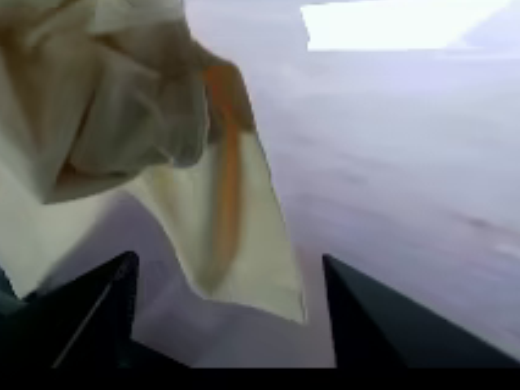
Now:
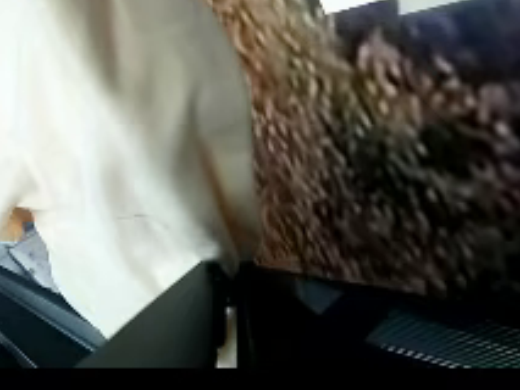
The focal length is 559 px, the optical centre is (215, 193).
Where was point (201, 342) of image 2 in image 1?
on the gripper
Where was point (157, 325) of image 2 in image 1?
on the gripper
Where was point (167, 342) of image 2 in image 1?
on the gripper
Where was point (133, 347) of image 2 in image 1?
on the gripper
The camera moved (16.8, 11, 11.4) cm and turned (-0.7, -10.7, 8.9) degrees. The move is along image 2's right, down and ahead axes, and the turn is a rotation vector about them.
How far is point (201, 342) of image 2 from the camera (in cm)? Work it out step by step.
Same point in image 1: it moves with the camera, so can't triangulate
Estimated depth ≈ 11.5 cm
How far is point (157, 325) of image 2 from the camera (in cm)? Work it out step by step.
Same point in image 1: it moves with the camera, so can't triangulate
Estimated depth ≈ 11.5 cm
